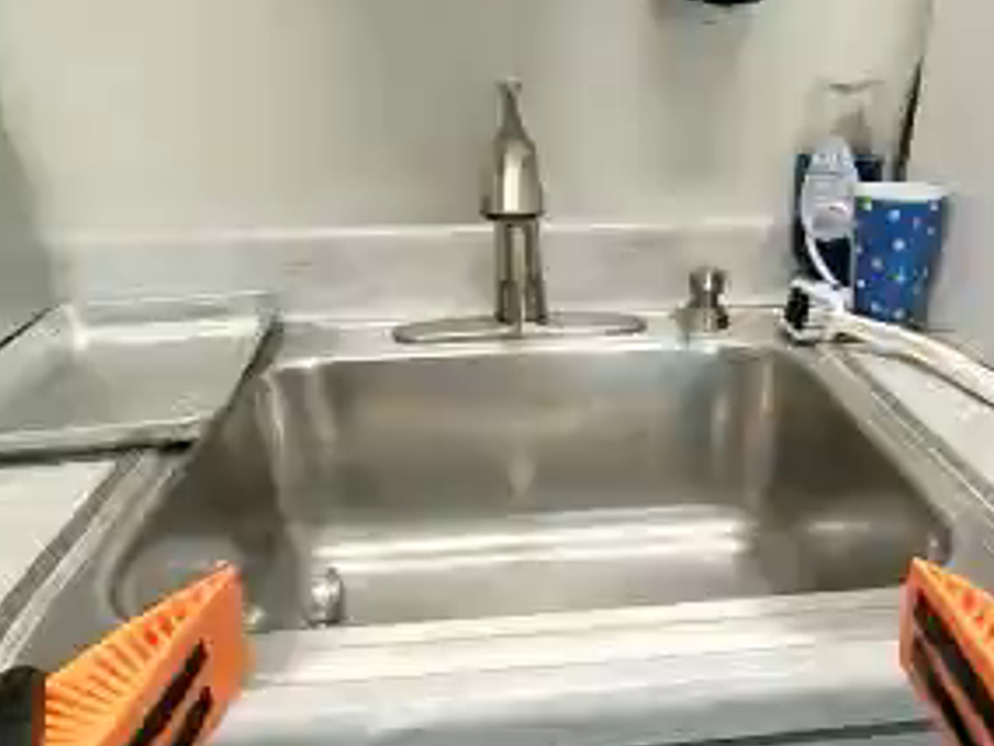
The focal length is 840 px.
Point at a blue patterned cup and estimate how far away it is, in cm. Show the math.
Pixel: (897, 215)
Opposite edges: (889, 318), (902, 182)
Span in the image = sqrt((902 - 889)^2 + (318 - 182)^2) = 137 px
True span: about 13.0 cm
Distance from the camera = focal length * true span / span in the image = 840 * 13.0 / 137 = 79.7 cm
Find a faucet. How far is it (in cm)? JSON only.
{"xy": [516, 173], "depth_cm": 62.2}
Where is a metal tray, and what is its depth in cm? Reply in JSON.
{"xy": [110, 373], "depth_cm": 76.1}
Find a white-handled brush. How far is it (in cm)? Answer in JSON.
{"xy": [820, 313], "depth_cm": 81.1}
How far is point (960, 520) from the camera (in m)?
0.544
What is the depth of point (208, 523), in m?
0.644
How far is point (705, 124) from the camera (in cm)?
91.2
